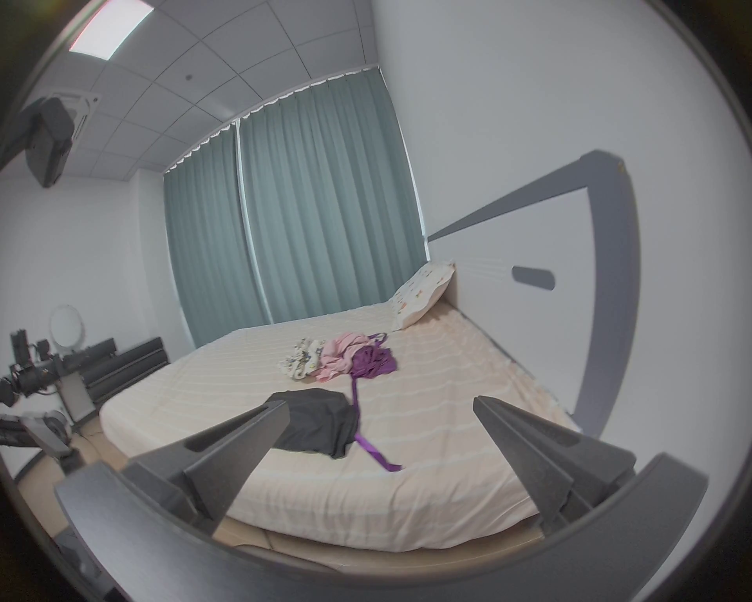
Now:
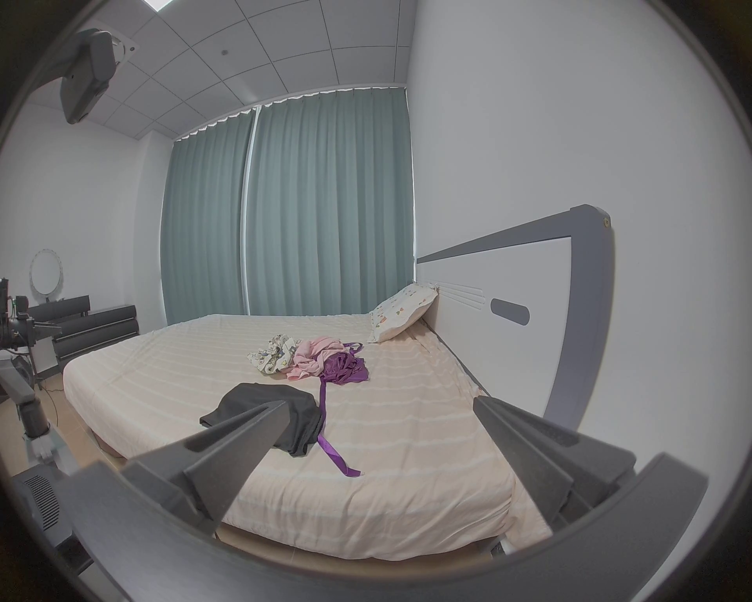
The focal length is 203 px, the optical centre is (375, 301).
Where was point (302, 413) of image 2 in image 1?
[337, 414]
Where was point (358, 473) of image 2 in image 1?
[400, 467]
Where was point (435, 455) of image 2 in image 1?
[476, 438]
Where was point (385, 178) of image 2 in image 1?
[380, 162]
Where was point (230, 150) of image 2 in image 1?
[220, 168]
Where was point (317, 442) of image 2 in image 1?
[355, 441]
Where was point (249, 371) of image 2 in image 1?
[280, 380]
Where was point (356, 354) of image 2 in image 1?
[382, 345]
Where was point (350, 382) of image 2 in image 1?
[380, 375]
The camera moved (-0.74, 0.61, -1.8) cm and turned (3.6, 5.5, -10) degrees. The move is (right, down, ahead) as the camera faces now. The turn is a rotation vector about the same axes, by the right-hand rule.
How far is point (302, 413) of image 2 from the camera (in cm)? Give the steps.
In image 1: (337, 414)
Lens distortion: too large to triangulate
Depth by eye: about 42.8 cm
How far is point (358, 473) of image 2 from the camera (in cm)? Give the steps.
In image 1: (400, 467)
Lens distortion: too large to triangulate
Depth by eye: about 30.6 cm
